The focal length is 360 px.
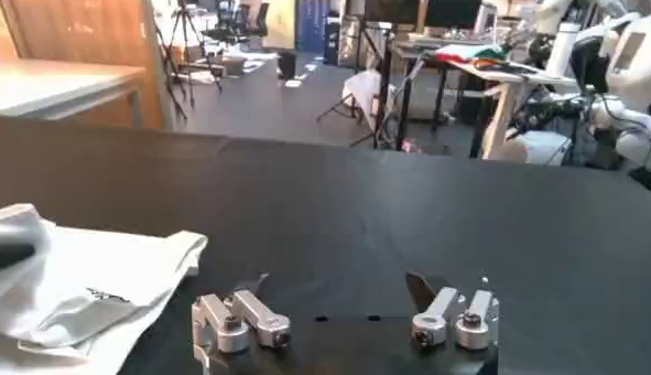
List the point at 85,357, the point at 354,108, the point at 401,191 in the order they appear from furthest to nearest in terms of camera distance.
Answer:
the point at 354,108 → the point at 401,191 → the point at 85,357

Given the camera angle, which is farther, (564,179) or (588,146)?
(588,146)

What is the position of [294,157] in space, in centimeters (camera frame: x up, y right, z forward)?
(4.8, -4.9, 57.3)

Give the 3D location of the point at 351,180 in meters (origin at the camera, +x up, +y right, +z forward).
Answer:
(0.010, 0.037, 0.512)

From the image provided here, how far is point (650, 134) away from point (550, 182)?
3.974 feet

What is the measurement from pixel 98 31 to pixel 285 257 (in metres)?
1.46

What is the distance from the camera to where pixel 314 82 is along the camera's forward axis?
5.13 metres

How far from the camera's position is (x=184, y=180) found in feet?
1.60

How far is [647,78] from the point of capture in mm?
1493

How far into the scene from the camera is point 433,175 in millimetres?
544

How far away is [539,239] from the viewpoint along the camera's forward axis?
40.8 cm

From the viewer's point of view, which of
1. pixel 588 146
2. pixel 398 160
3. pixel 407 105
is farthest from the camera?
pixel 588 146

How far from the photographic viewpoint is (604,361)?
265mm

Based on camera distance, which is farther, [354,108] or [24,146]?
[354,108]

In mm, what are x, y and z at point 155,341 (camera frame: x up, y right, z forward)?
(-113, -125, 259)

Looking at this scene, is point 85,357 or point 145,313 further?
point 145,313

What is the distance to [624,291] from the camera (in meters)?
0.34

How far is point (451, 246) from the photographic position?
387mm

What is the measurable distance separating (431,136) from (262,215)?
3.15m

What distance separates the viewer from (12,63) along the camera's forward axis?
114.5 cm

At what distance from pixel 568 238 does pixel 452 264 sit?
0.537 ft

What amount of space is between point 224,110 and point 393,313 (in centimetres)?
363.9

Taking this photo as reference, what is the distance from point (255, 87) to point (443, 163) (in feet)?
14.29
